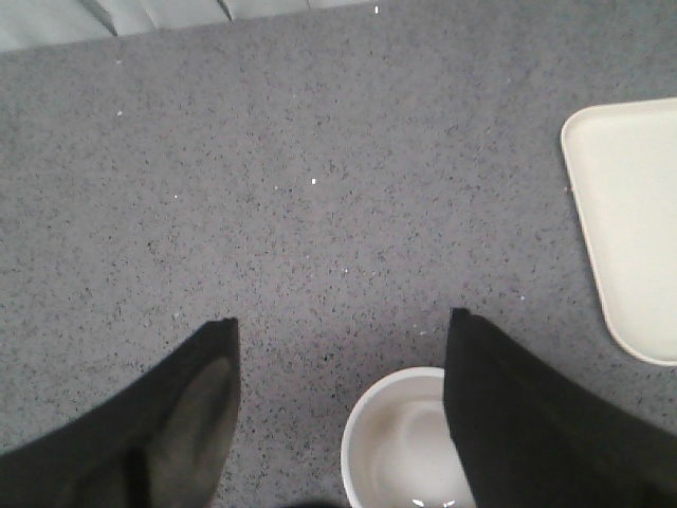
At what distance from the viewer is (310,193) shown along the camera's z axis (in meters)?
0.464

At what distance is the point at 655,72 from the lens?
462 millimetres

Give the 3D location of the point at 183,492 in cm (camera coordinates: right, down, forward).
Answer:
(-2.5, 4.3, 8.5)

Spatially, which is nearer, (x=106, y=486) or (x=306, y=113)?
(x=106, y=486)

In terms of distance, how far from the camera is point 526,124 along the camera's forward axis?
0.460 metres

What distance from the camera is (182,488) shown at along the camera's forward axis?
0.084 metres

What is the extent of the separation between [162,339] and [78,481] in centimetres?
38.5

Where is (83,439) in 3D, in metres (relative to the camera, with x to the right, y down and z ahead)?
(-0.034, 0.028, 0.070)

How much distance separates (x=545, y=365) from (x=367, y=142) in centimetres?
40.1

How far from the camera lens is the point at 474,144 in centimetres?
45.9

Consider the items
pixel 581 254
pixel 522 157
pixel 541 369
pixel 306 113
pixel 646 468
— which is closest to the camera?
pixel 646 468

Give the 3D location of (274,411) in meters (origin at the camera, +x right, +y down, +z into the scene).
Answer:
(-0.048, 0.134, 0.385)

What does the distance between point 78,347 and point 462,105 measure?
1.294 feet

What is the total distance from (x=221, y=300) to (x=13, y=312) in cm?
19.0

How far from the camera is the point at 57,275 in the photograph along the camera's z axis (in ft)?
1.533

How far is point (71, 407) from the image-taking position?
41.0 centimetres

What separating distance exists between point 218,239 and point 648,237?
346mm

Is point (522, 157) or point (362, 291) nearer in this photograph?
point (362, 291)

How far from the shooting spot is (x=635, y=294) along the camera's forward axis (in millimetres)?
378

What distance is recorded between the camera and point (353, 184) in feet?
1.511

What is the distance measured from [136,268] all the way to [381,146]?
0.797ft

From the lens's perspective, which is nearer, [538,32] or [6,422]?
[6,422]

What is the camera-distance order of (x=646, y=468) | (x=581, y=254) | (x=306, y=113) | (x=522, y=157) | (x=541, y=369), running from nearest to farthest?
(x=646, y=468)
(x=541, y=369)
(x=581, y=254)
(x=522, y=157)
(x=306, y=113)
